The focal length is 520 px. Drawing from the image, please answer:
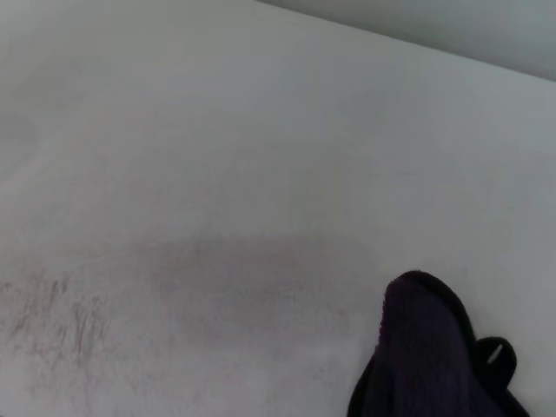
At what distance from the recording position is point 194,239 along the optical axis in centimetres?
27.7

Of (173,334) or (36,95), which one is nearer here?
(173,334)

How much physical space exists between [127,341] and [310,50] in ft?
0.740

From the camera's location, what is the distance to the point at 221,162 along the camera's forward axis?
1.008 ft

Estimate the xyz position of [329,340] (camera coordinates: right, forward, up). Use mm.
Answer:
(20, 235, -58)

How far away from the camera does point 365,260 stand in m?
0.257

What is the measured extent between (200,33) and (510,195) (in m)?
0.244

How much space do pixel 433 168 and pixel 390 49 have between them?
109 mm

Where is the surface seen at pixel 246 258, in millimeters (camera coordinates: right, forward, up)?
(-19, 265, -25)

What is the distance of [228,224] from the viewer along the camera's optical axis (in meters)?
0.280

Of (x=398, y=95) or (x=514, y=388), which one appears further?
(x=398, y=95)

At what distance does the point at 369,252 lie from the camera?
260 mm

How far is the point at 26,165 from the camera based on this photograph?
323 mm

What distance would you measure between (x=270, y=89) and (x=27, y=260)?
176 mm

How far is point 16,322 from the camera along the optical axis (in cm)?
25.9

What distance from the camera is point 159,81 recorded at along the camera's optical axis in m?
0.359

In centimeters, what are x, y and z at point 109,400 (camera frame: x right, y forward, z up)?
(-7.5, 23.0, -8.3)

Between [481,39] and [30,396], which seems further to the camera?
[481,39]

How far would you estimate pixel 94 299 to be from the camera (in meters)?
0.261

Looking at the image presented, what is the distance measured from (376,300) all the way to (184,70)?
0.213 metres

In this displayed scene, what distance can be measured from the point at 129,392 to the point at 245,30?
0.263 metres
